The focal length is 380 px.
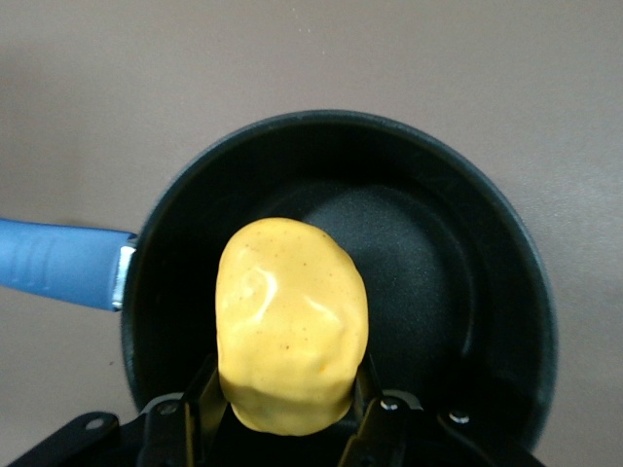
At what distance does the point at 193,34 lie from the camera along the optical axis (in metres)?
0.257

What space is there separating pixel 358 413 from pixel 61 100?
0.303 metres

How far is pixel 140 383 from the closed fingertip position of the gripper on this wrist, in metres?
0.068

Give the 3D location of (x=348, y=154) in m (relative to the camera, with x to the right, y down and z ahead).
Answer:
(0.017, -0.038, 0.178)

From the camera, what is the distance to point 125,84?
26.9cm

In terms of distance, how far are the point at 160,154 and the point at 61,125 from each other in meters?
0.090

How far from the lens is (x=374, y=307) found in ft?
0.728

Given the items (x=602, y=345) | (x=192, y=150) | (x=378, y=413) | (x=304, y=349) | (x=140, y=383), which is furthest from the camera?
(x=192, y=150)

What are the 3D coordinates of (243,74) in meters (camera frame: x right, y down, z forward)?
(-0.046, -0.106, 0.248)

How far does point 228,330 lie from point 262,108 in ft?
0.521

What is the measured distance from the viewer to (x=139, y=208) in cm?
26.2

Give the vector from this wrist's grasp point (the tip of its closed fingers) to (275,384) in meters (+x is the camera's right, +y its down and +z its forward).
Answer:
(-0.003, -0.004, -0.025)

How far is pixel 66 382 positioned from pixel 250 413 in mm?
207

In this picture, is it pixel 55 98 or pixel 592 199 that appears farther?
pixel 55 98

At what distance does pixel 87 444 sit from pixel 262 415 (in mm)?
64

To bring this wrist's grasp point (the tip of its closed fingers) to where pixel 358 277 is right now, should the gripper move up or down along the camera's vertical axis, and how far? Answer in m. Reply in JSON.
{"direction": "up", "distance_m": 0.043}

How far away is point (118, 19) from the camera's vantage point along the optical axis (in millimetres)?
272

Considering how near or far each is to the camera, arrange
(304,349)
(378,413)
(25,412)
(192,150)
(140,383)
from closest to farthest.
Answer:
(378,413), (304,349), (140,383), (192,150), (25,412)

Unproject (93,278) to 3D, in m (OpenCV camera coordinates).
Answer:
(-0.110, 0.022, 0.187)

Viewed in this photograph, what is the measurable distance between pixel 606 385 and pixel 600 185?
0.346 ft

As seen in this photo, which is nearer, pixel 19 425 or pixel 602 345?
pixel 602 345

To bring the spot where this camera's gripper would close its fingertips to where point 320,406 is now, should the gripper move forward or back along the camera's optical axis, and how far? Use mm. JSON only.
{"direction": "back", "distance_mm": 22}

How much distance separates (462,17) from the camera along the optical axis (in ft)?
0.712

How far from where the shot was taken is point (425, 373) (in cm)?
21.3

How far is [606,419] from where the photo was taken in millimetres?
195

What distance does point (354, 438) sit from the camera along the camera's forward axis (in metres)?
0.093

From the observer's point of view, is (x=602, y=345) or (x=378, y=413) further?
(x=602, y=345)
